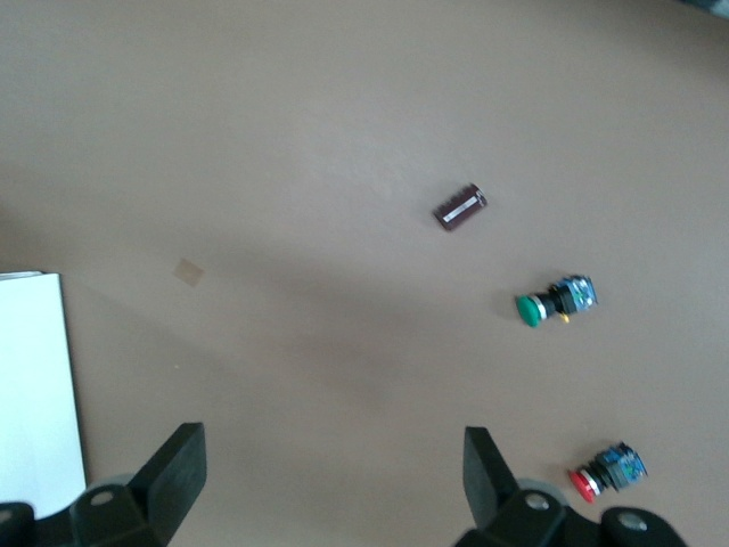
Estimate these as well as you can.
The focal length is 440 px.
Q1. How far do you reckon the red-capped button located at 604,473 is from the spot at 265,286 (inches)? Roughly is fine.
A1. Roughly 18 in

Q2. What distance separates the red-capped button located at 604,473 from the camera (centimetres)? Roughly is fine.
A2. Roughly 52 cm

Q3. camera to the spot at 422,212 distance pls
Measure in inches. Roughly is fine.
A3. Roughly 20 in

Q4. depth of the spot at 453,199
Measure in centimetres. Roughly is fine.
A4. Roughly 48 cm

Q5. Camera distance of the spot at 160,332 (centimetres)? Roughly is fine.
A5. Roughly 52 cm

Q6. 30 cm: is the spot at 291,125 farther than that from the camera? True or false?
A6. True

